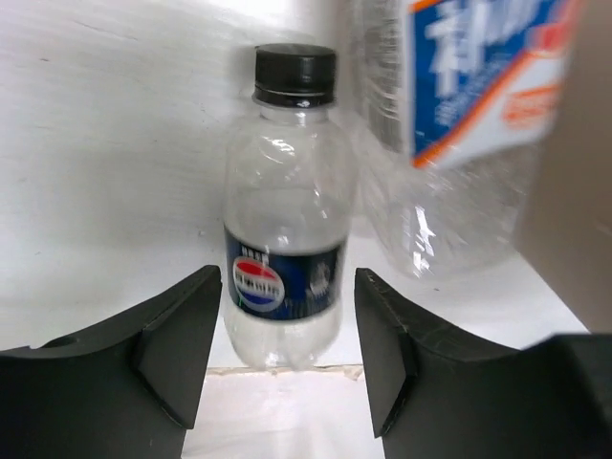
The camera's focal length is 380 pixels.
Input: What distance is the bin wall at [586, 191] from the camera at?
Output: about 134 millimeters
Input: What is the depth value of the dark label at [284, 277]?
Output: about 158 millimeters
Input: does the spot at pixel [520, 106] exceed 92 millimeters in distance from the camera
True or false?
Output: true
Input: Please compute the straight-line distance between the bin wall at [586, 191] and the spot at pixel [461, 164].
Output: about 49 millimeters
